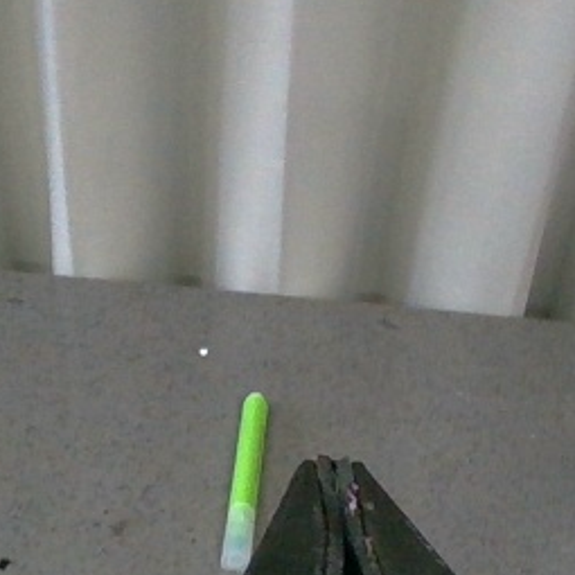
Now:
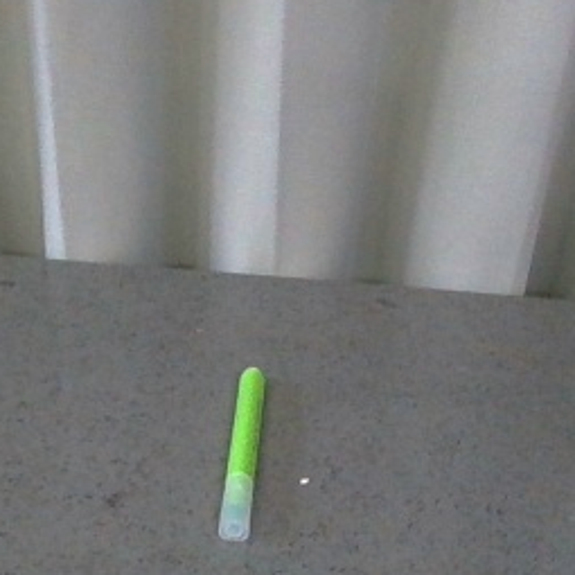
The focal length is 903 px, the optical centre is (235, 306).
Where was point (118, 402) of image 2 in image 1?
[124, 426]
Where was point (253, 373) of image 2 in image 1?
[256, 399]
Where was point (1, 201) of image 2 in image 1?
[10, 216]
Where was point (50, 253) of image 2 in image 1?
[58, 268]
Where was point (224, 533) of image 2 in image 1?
[226, 563]
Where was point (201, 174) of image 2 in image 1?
[208, 194]
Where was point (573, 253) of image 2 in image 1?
[573, 274]
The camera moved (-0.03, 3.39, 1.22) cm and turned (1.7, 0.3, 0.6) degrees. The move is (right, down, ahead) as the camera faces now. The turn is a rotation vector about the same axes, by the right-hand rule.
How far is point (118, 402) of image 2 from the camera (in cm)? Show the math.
Match in image 1: (124, 426)
Lens distortion: small
Without the rotation = (124, 426) rotated by (-1.7, -0.3, -0.6) degrees = (120, 455)
Parallax in y = 455 − 402 = 53 px
Pixels from centre = 455 − 306 = 149 px
Depth = (focal length × move down − pixels from centre × move ahead) ÷ parallax = (903 × 3.39 − 149 × 1.22) ÷ 53 = (3061.17 − 181.78) ÷ 53 = 2879.39 ÷ 53 = 54.3 cm
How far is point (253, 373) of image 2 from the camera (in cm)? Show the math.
Match in image 1: (256, 399)
Lens distortion: small
Without the rotation = (256, 399) rotated by (-1.7, -0.3, -0.6) degrees = (252, 426)
Parallax in y = 426 − 373 = 53 px
Pixels from centre = 426 − 306 = 120 px
Depth = (focal length × move down − pixels from centre × move ahead) ÷ parallax = (903 × 3.39 − 120 × 1.22) ÷ 53 = (3061.17 − 146.4) ÷ 53 = 2914.77 ÷ 53 = 55.0 cm
